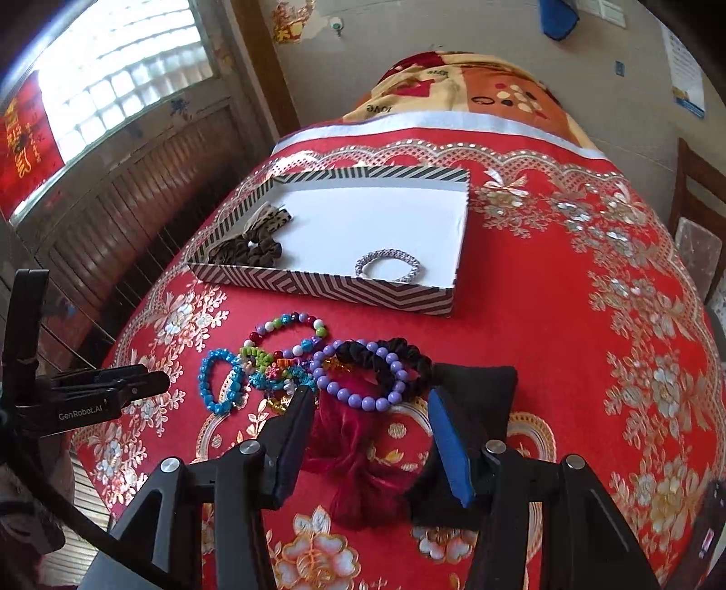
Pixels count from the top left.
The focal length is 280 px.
(1) In this picture, how far from the camera is the tablecloth at column 567, row 341?
Solution: 7.6 inches
(2) How far away does the red scrunchie at column 359, row 459 sit from the point where this was shot?
Solution: 6.3 inches
(3) distance from camera to the point at column 282, row 443?
Solution: 3.1 inches
(4) Work out how far the point at column 247, row 123 is from the camera's viewpoint.
Solution: 24.4 inches
(5) depth check: the point at column 262, row 340 vs the point at column 413, row 528, which is farther
Solution: The point at column 262, row 340
(6) In the actual world, the tablecloth at column 567, row 341 is how far from the red scrunchie at column 359, row 459?
Solution: 7.6 inches
(7) Please report the distance between the lens and the point at column 297, row 245.
Solution: 13.2 inches
